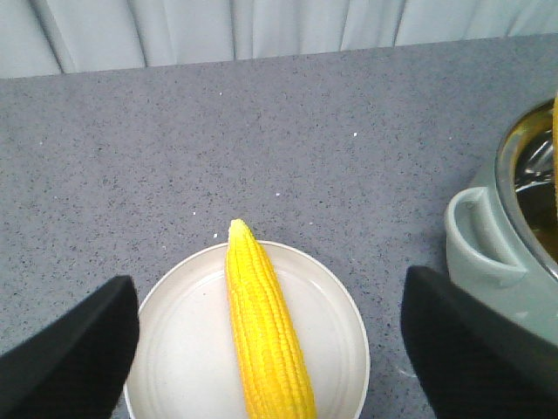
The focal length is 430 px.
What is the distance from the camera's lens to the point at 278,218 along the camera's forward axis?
0.46 m

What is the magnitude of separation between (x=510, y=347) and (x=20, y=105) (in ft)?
2.12

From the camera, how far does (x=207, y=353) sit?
1.199ft

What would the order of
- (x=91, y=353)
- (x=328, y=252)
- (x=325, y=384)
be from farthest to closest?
1. (x=328, y=252)
2. (x=325, y=384)
3. (x=91, y=353)

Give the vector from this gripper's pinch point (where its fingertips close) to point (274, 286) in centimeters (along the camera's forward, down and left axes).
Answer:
(23.9, 5.0, -0.4)

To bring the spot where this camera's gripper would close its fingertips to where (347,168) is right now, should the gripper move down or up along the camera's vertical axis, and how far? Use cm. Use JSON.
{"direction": "up", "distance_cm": 5.6}

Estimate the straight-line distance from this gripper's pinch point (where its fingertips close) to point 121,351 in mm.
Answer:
40

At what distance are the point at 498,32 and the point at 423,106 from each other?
0.22 m

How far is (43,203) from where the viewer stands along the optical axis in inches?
18.84

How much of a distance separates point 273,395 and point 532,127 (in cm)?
28.8

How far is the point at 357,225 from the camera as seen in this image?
1.485ft

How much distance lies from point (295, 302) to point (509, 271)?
0.18 metres

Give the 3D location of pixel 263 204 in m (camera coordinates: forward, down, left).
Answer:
(0.473, 0.015, 0.006)

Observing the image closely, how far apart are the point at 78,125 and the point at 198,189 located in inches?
7.74

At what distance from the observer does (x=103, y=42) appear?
59.4 cm

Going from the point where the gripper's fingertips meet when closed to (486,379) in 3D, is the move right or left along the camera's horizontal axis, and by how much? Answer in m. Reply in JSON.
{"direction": "right", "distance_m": 0.040}

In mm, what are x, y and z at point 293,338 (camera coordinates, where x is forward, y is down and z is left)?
(336, 114, -19)

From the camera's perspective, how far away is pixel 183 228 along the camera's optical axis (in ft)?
1.49

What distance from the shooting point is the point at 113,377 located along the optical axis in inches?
4.05

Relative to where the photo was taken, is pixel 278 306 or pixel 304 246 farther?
pixel 304 246

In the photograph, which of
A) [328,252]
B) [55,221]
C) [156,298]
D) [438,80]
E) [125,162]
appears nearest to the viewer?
[156,298]

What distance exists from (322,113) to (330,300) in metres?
0.27

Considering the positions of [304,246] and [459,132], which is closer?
[304,246]

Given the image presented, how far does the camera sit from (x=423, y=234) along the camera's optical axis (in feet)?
1.46

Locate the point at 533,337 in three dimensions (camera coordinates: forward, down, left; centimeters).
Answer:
(8.2, 2.8, -5.0)

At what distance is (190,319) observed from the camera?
38.2 cm
